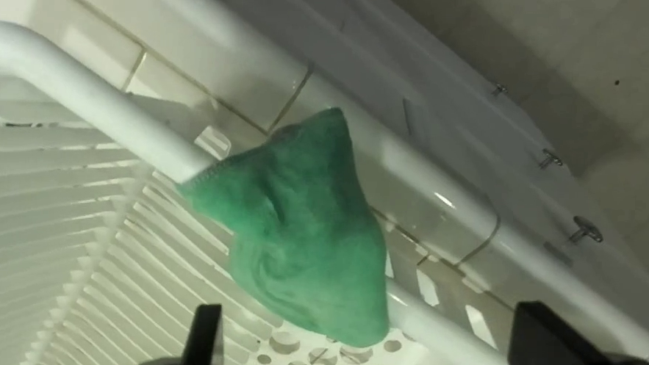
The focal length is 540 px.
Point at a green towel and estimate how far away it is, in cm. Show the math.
Pixel: (281, 192)
Edge pixels: (258, 147), (365, 346)
Span in pixels = √((365 − 258)² + (346 − 147)²) = 226 px
Real span ≈ 10.4 cm
Distance from the camera = focal length × real span ÷ span in pixels = 540 × 10.4 ÷ 226 = 24.8 cm
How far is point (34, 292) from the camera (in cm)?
37.2
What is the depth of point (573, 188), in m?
0.72
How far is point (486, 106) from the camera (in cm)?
78.4
